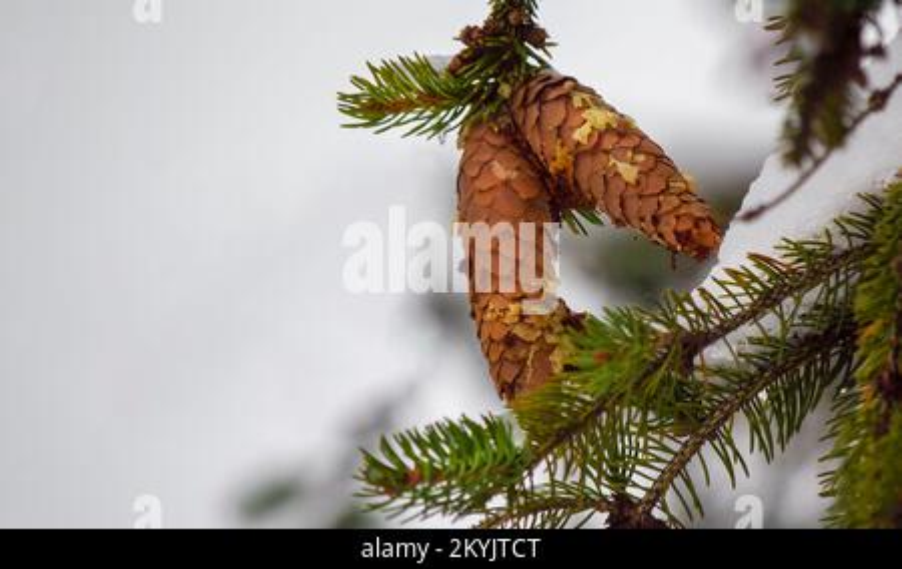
What's the z-distance of the twig @ (732, 407) from the camera? Answer: About 70.3 cm.
Determine the distance from the twig @ (732, 407) to the pine cone @ (496, 307). Answer: About 11.1 cm.
How far away does the pine cone @ (496, 307) sit from the point where this was shot? Answer: About 75.4 cm.
how much deeper in the frame is the point at (419, 125) than the point at (626, 397) Answer: About 16.0 cm.
